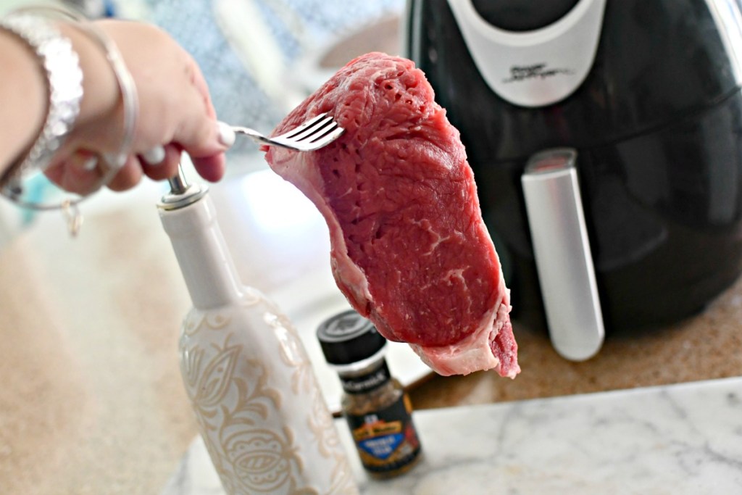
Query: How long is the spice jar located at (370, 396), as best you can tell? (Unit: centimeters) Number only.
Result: 11.5
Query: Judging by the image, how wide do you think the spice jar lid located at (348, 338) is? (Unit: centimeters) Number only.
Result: 4.6
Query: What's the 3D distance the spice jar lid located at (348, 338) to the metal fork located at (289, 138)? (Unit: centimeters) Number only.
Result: 19.4
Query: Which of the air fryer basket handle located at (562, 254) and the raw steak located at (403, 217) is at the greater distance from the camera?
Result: air fryer basket handle
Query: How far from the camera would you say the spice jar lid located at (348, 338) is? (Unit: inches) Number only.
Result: 29.0
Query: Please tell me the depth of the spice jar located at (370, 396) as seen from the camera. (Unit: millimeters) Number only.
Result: 759
